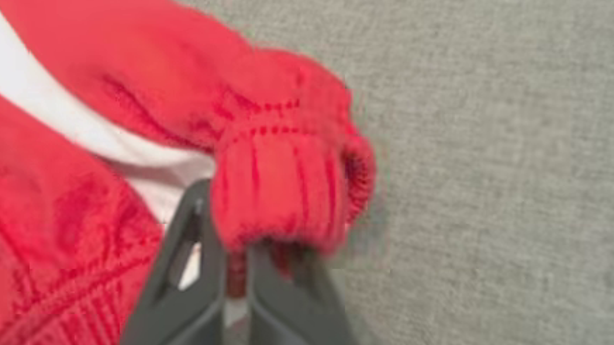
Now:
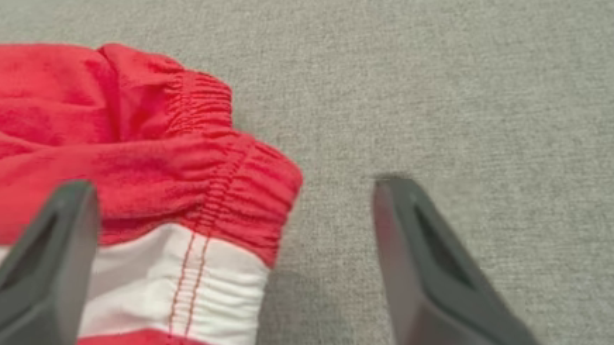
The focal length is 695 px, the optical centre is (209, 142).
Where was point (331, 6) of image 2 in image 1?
out of view
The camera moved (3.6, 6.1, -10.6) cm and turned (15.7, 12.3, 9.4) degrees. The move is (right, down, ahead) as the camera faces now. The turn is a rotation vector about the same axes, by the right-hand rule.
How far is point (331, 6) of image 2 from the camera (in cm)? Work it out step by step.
Same point in image 1: out of view, so can't triangulate
Depth ≈ 32.3 cm
